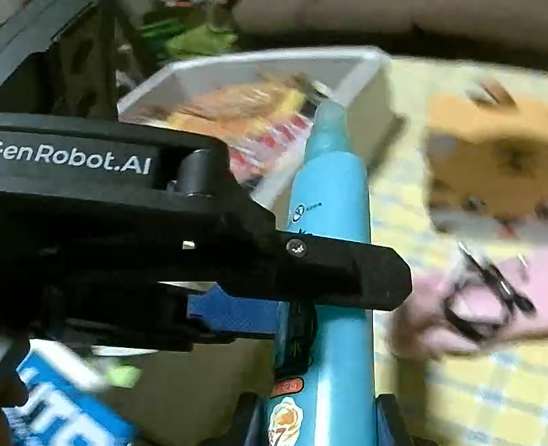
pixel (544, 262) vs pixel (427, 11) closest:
pixel (544, 262)
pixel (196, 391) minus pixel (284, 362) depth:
159 mm
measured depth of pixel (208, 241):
87 mm
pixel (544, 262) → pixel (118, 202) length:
295 mm
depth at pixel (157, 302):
140 mm
